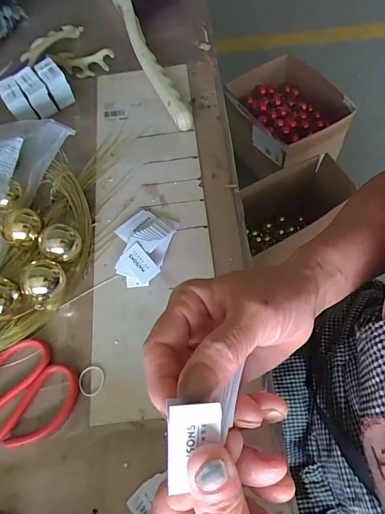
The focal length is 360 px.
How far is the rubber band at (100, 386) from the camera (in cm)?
29.7
